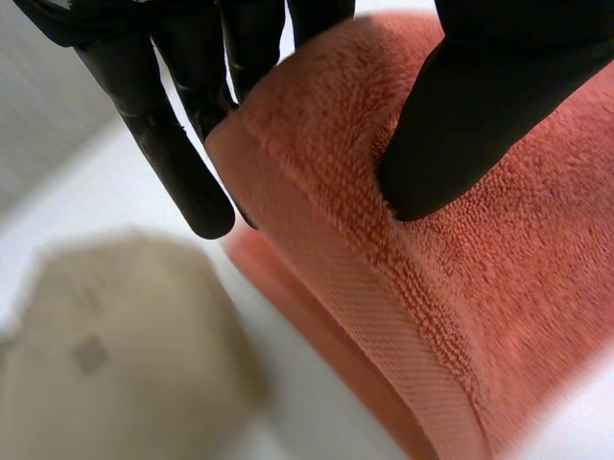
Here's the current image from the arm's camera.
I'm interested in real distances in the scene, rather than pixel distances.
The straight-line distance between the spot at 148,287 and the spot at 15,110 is 39.2 cm.
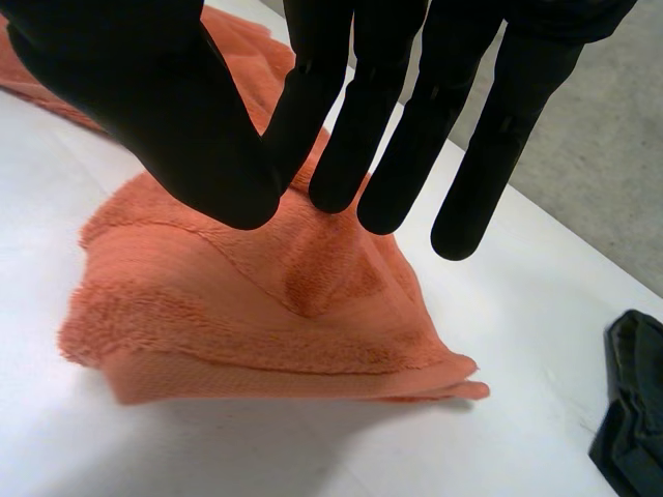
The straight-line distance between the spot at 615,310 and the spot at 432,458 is 34.5 cm.
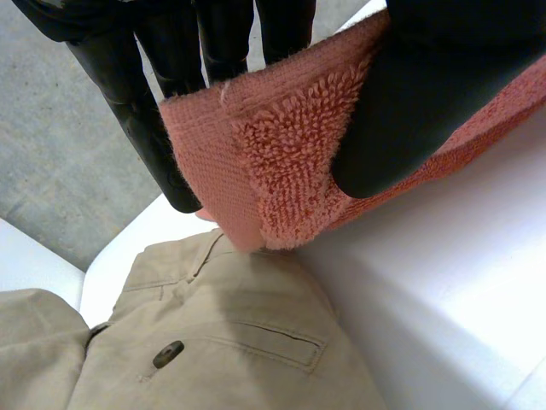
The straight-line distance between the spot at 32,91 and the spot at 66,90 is 4.2 cm.
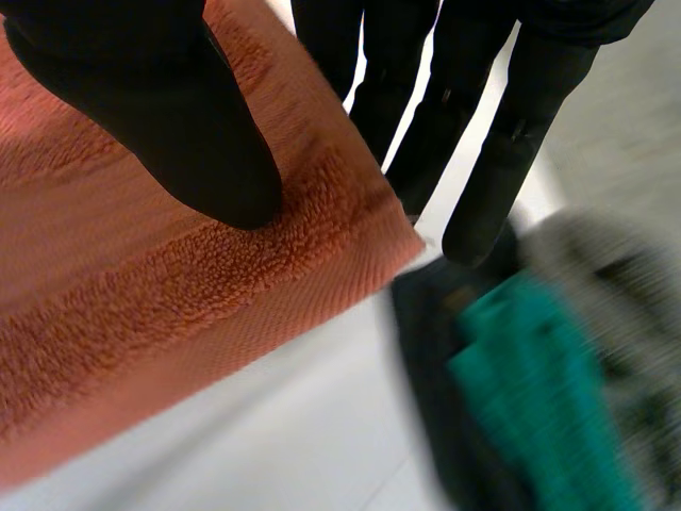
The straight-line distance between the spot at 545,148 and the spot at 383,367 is 42.8 cm.
